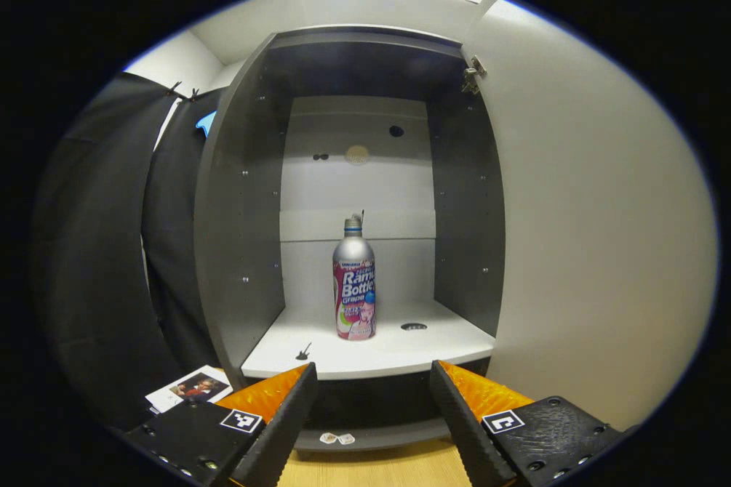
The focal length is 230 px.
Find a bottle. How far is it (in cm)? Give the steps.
Position in the image: (352, 256)
Edge pixels: (333, 276), (375, 275)
Span in pixels = √((375 - 333)² + (276 - 275)²) = 42 px
Physical span ≈ 5.6 cm
Distance from the camera = focal length · physical span / span in pixels = 230 · 5.6 / 42 = 30.7 cm
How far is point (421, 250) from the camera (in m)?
0.50
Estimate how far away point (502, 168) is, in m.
0.25
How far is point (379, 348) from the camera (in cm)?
29.6
